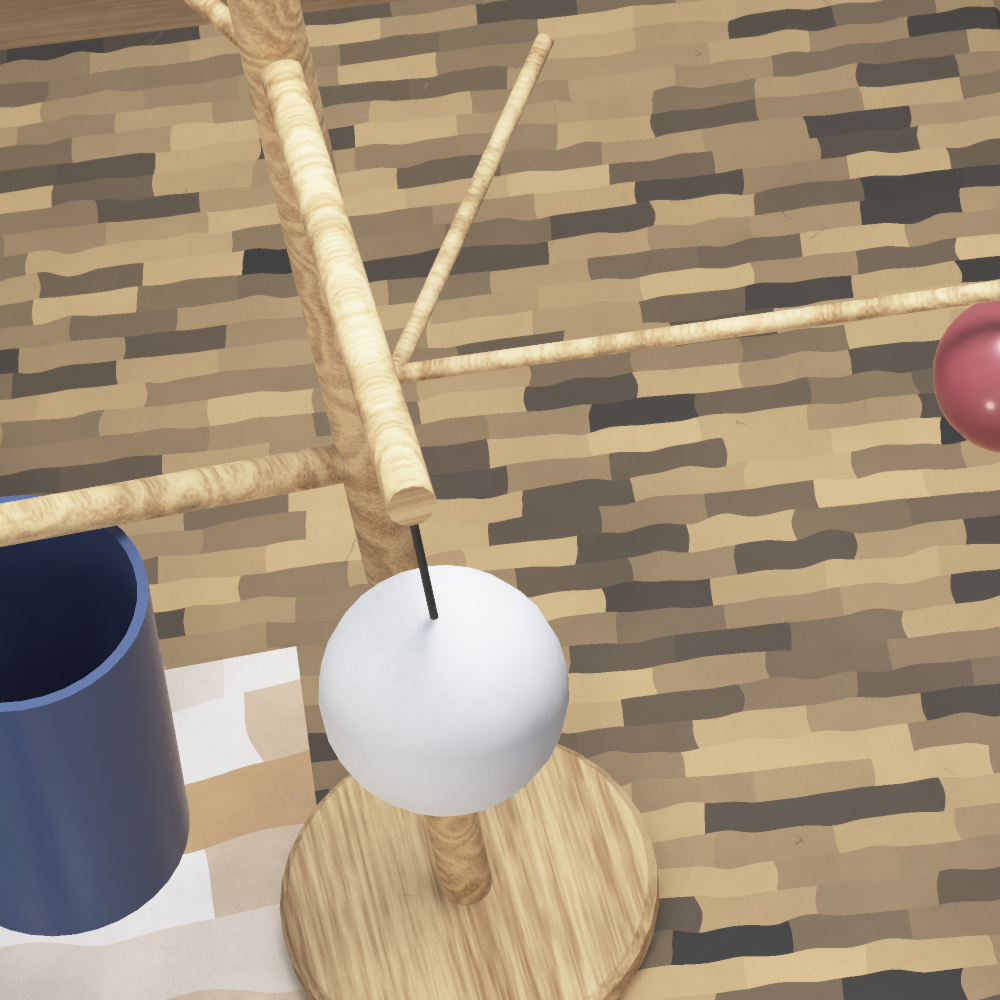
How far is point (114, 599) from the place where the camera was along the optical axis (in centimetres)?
97.9

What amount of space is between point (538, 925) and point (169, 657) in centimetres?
18.6

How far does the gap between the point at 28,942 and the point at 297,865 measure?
3.80 inches

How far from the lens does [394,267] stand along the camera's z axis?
4.477ft

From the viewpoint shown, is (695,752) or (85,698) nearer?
(85,698)

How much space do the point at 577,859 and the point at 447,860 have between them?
5.1cm

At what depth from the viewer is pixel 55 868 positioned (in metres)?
0.97

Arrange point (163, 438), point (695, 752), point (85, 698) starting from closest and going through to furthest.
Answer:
point (85, 698)
point (695, 752)
point (163, 438)

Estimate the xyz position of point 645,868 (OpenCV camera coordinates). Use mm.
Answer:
(48, 122, 1168)

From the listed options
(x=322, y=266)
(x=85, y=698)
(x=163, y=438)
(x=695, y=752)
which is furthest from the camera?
(x=163, y=438)

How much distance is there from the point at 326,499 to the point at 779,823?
221 millimetres

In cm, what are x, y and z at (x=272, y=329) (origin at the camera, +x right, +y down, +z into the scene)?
(-8.7, -6.6, 135.2)

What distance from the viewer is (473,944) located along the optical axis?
1158mm

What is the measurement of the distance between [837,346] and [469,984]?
0.30m

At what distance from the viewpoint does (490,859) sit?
46.35 inches

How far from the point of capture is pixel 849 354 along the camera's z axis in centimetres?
131.2

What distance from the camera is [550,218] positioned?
4.498 feet

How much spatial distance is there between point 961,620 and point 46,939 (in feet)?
1.10

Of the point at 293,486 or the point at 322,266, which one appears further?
the point at 293,486

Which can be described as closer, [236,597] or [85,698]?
[85,698]

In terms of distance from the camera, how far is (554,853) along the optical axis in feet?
3.86

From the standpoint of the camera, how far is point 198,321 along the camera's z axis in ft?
4.46

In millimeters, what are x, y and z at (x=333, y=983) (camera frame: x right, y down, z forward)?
(-55, 159, 1155)
